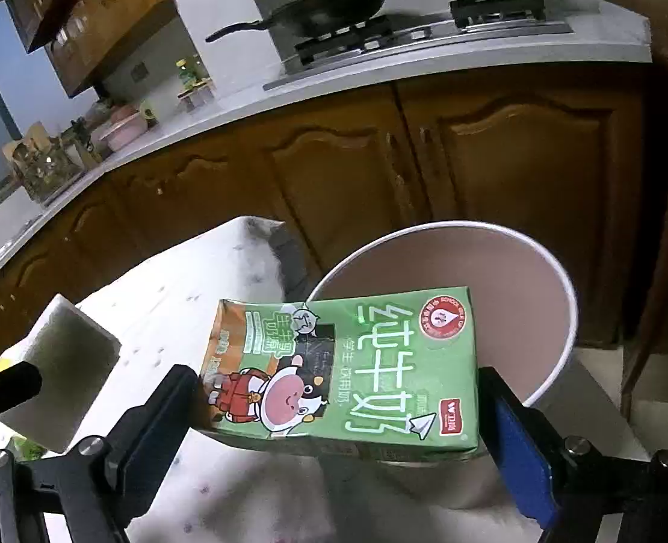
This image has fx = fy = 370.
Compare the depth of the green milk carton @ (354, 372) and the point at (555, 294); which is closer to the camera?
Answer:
the green milk carton @ (354, 372)
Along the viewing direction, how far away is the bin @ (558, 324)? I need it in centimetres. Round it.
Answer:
about 22 cm
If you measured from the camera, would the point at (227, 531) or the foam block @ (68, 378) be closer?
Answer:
the foam block @ (68, 378)
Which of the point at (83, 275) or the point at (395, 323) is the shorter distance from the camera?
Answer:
the point at (395, 323)
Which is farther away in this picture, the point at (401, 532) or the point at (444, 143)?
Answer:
the point at (444, 143)
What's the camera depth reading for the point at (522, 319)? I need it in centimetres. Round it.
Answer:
about 30 cm
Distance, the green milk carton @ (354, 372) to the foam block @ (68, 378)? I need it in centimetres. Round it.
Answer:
about 16 cm
